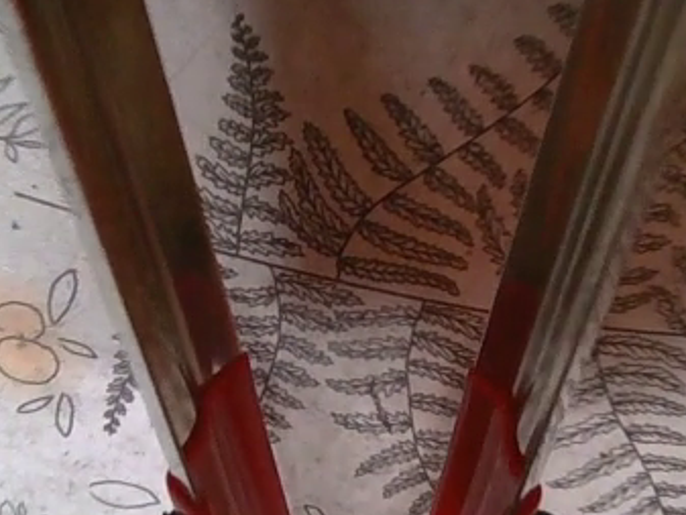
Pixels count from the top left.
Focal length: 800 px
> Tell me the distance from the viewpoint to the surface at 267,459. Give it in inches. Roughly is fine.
4 in.
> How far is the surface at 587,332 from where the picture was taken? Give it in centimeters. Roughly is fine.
10 cm.
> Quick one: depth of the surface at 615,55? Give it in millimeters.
83 mm.
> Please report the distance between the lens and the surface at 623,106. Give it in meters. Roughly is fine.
0.08 m.
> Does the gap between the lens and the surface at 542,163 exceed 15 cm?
No.
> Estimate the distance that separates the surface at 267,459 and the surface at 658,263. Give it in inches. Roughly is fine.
2 in.
